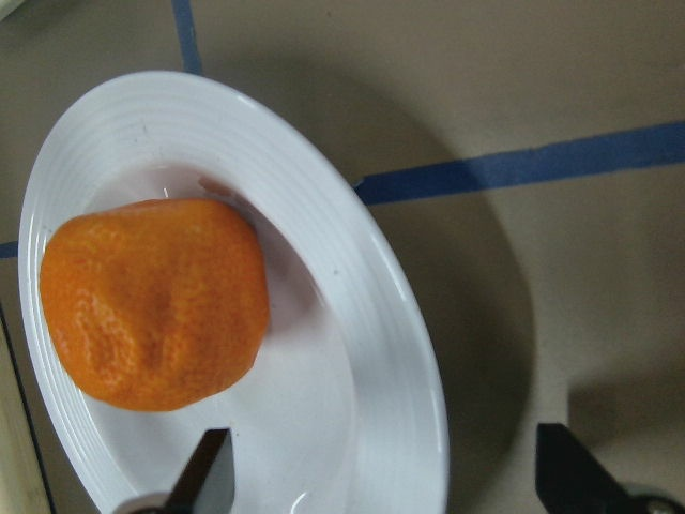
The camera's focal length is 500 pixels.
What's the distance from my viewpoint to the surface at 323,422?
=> Around 19.9 centimeters
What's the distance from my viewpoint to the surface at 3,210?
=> Around 31.6 centimeters
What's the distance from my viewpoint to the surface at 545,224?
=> Around 14.4 centimeters
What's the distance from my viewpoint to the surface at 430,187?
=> Around 16.0 centimeters
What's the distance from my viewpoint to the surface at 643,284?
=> Around 13.3 centimeters
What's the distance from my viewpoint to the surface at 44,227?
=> Around 23.2 centimeters
